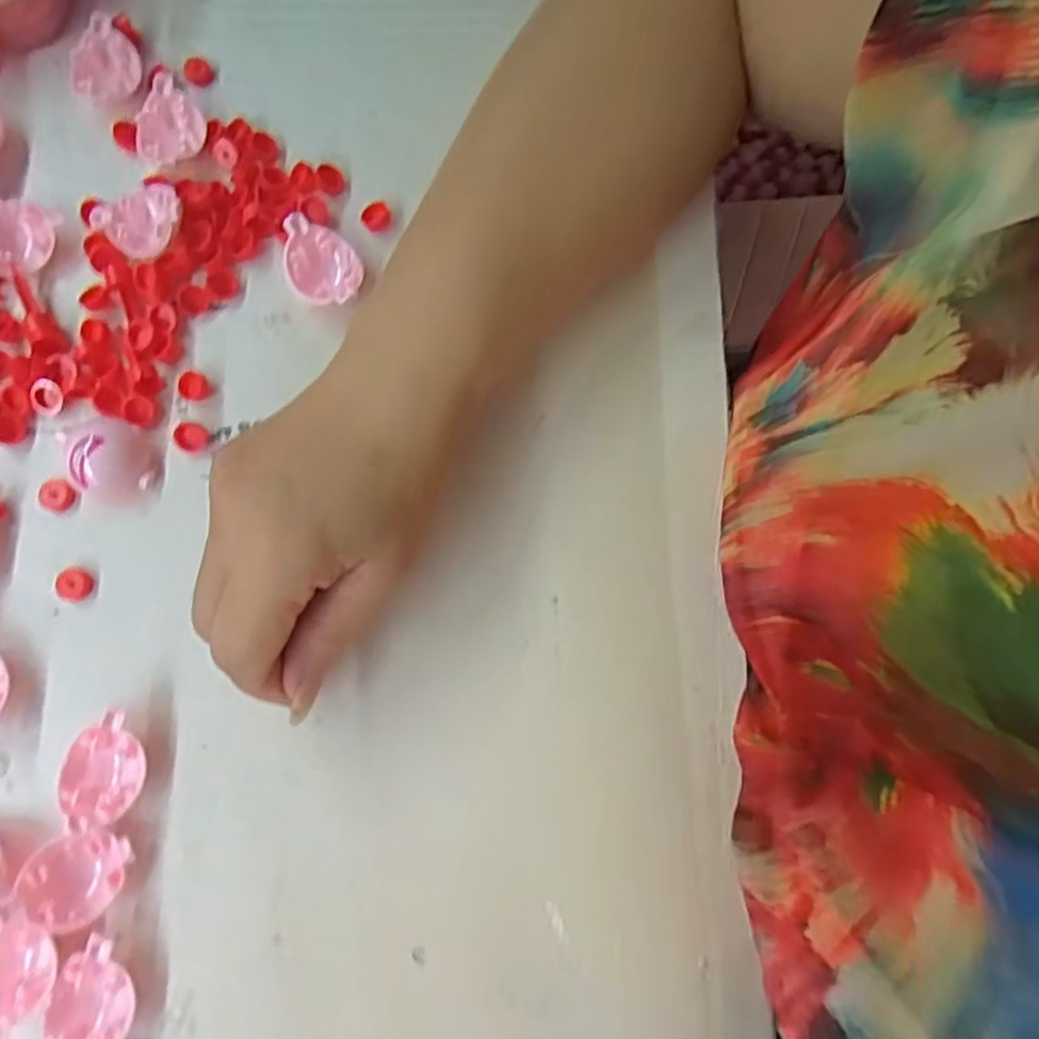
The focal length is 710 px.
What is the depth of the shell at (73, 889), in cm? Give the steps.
Edge pixels: (124, 836), (50, 934)
Physical size ≈ 4.1 cm
Apparent size = √((124 − 50)² + (934 − 836)²) = 123 px
Depth = focal length × physical size ÷ apparent size = 710 × 4.1 ÷ 123 = 23.7 cm
